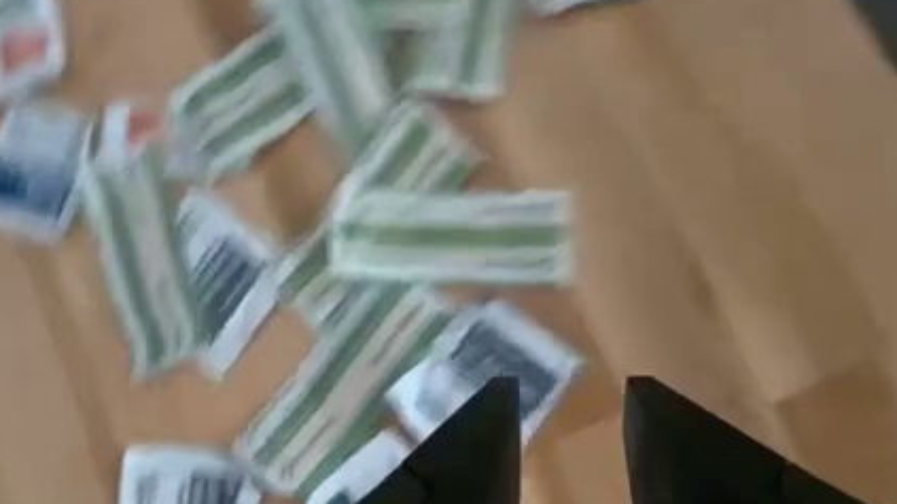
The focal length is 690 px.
Operator: When adding a border on one side to centre the white packet at (189,494), which side gets the border, right or left?
Robot: left
Operator: Someone sees this photo directly on a screen. Which half, left or right, should they look at to find the white packet at (189,494)?
Robot: left
